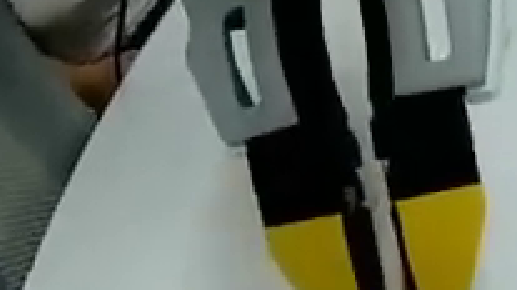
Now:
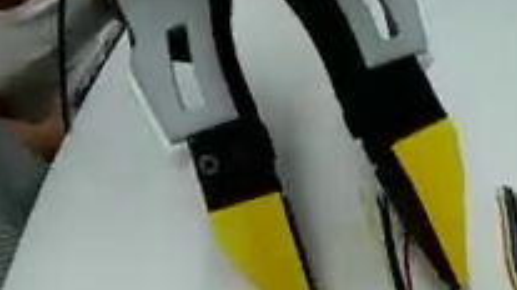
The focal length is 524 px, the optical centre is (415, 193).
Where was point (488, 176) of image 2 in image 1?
out of view
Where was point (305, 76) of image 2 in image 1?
hidden
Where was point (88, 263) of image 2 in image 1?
[131, 228]
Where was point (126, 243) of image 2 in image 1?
[172, 212]
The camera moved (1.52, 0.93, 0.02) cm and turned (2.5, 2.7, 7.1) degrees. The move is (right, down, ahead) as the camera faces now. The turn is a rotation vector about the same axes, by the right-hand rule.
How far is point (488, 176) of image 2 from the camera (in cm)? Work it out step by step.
Same point in image 1: out of view, so can't triangulate
Depth: about 22.2 cm
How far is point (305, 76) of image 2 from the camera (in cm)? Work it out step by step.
Same point in image 1: hidden, so can't triangulate
Depth: about 29.6 cm
